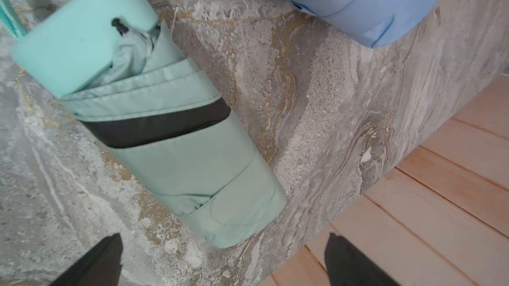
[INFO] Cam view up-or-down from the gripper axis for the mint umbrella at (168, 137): Up
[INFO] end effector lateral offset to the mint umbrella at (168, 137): Left by 2.8 cm
